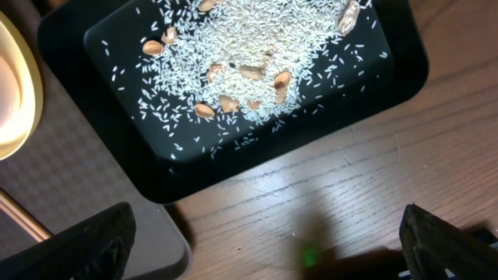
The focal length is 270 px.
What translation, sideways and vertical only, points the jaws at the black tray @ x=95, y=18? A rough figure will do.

left: 15 cm, up: 6 cm

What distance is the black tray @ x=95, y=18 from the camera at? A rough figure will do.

roughly 24 cm

